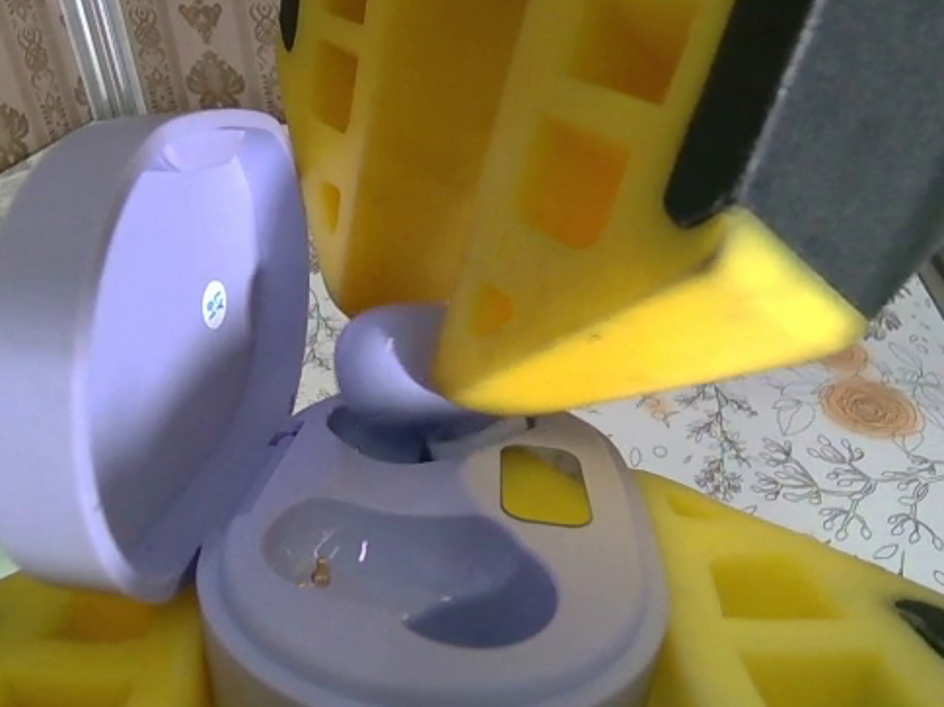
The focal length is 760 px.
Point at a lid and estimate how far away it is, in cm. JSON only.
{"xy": [129, 363], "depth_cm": 6.7}
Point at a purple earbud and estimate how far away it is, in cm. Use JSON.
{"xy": [390, 363], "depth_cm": 8.1}
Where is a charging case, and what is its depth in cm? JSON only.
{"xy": [438, 596], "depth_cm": 6.5}
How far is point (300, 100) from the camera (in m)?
0.096
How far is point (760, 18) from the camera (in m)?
0.047
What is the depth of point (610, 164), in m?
0.059
